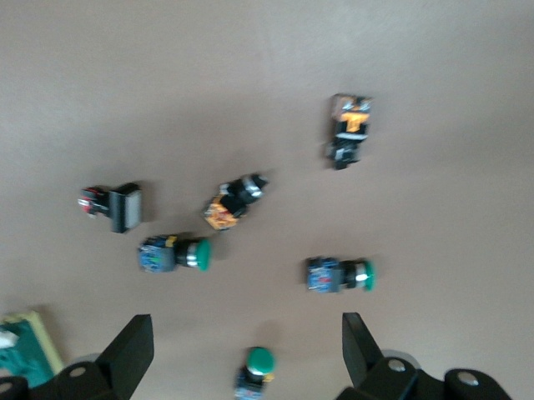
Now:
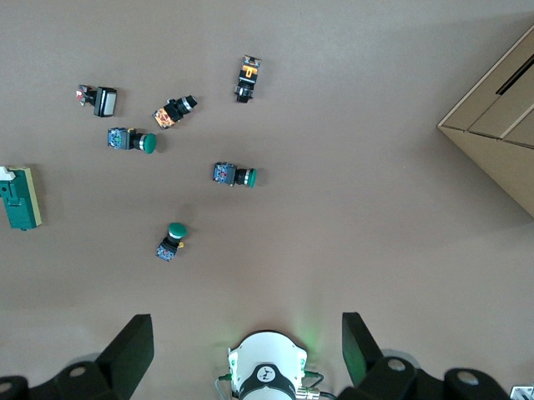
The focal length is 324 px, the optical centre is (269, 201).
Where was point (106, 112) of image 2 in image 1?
[130, 224]
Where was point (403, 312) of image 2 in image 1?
out of view
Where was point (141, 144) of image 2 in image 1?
[190, 260]
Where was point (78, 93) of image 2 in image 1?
[84, 203]
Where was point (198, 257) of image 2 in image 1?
[294, 384]
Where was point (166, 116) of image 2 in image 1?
[224, 214]
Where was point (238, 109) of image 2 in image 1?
[334, 177]
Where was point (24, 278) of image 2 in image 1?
out of view
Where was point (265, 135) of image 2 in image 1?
[380, 208]
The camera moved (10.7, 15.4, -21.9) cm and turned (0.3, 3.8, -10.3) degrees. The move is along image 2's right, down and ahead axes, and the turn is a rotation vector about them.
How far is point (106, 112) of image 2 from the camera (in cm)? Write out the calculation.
Match in image 1: (130, 224)
Lens distortion: small
Without the rotation = (130, 224) rotated by (-0.3, -3.8, 10.3) degrees = (102, 198)
Parallax in y = 198 - 112 = 86 px
Pixels from centre = 198 - 201 = -3 px
Depth = (focal length × move down - pixels from centre × move ahead) / parallax = (324 × 15.4 - (-3) × (-21.9)) / 86 = (4989.6 - 65.7) / 86 = 4923.9 / 86 = 57.3 cm
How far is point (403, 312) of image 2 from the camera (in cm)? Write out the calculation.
Match in image 1: out of view, so can't triangulate
Depth by eye ≈ 74.3 cm
